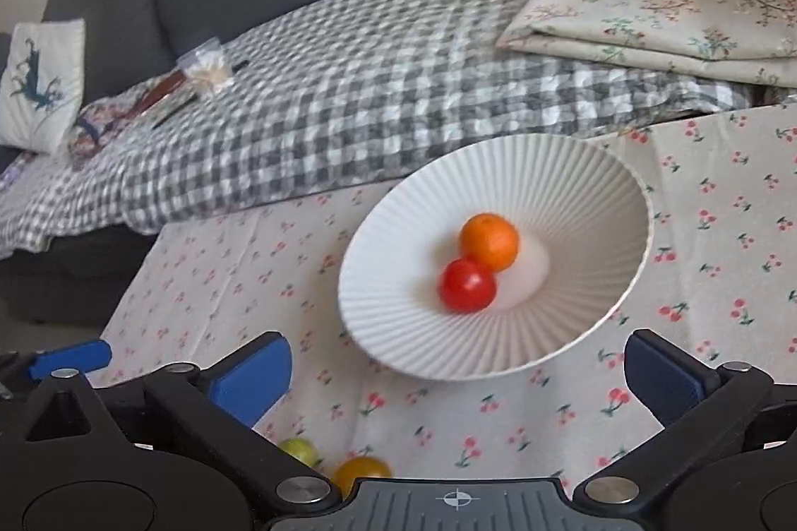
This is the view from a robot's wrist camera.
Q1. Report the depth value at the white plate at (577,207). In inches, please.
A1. Looks like 14.2 inches.

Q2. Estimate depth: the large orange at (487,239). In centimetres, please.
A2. 34.9 centimetres, roughly.

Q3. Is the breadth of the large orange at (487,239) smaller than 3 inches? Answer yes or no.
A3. yes

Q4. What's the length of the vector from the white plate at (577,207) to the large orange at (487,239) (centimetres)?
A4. Straight line: 6.8 centimetres.

